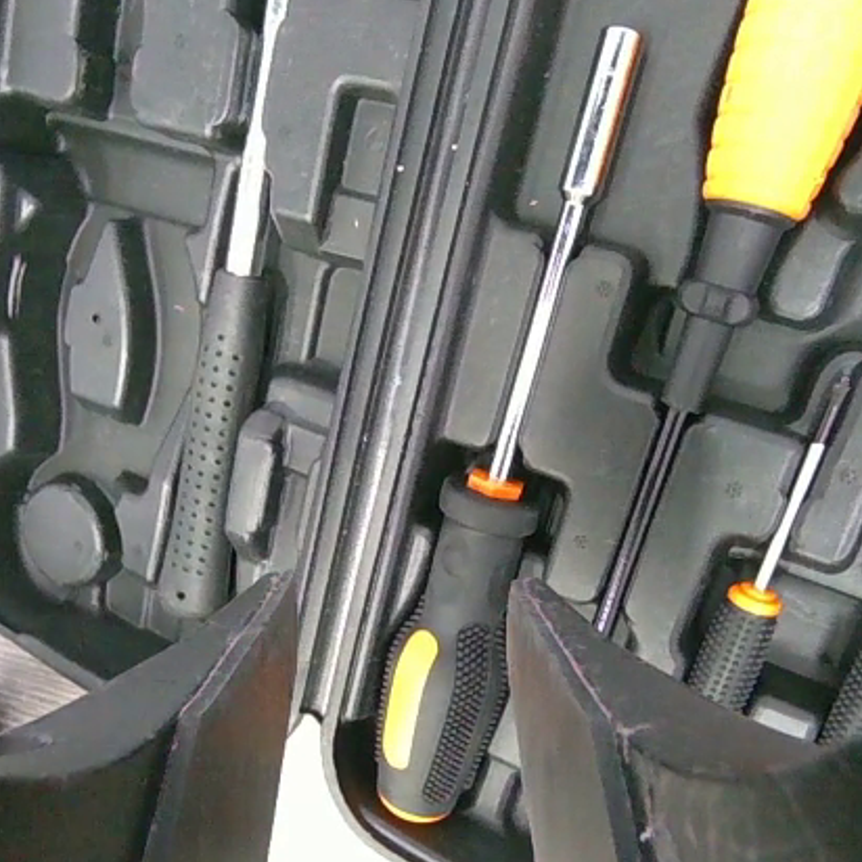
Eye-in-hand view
Is the small orange-tipped screwdriver at x=727, y=668 positioned to the left or right of the gripper in this frame?
Answer: Looks like right.
How much approach distance remains between the fingertips and the black plastic tool case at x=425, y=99? Roughly is fine.
Answer: 0.10 m along the approach axis.
